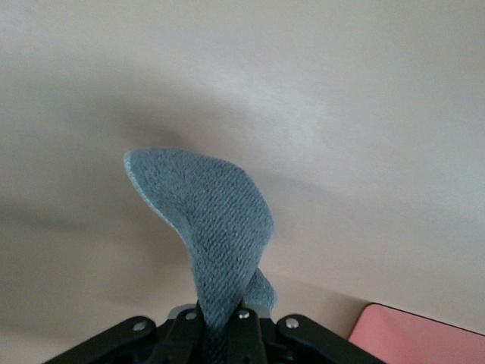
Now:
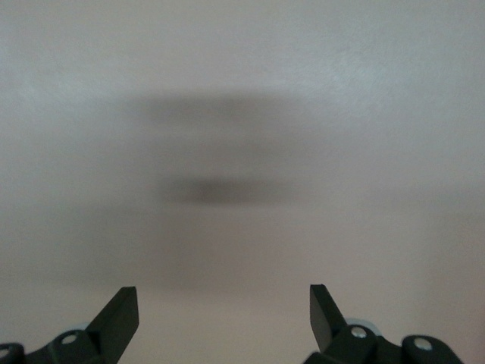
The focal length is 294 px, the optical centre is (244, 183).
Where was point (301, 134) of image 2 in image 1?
[117, 117]
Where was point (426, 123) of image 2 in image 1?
[273, 159]
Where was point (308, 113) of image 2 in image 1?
[133, 92]
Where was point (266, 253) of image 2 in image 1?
[26, 266]
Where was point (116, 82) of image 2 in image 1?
out of view
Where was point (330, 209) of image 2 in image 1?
[131, 229]
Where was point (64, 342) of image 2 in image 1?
on the gripper
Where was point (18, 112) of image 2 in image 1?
out of view
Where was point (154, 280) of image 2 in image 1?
out of view
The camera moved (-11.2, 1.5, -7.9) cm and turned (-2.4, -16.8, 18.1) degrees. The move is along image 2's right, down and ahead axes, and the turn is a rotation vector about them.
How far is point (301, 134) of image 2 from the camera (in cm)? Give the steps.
Match in image 1: (117, 117)
Lens distortion: small
Without the rotation = (117, 117) rotated by (2.4, 16.8, -18.1) degrees = (194, 137)
Disparity in x = 194 - 301 = -107 px
Pixels from centre = 194 - 244 = -50 px
Depth = (focal length · move right - pixels from centre · move ahead) / disparity = (294 · (-11.2) - (-50) · (-7.9)) / (-107) = (-3292.8 - 395) / (-107) = -3687.8 / (-107) = 34.5 cm
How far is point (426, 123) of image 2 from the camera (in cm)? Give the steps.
Match in image 1: (273, 159)
Lens distortion: small
Without the rotation = (273, 159) rotated by (2.4, 16.8, -18.1) degrees = (352, 122)
Disparity in x = 352 - 426 = -74 px
Pixels from centre = 352 - 244 = 108 px
Depth = (focal length · move right - pixels from centre · move ahead) / disparity = (294 · (-11.2) - 108 · (-7.9)) / (-74) = (-3292.8 - (-853.2)) / (-74) = -2439.6 / (-74) = 33.0 cm
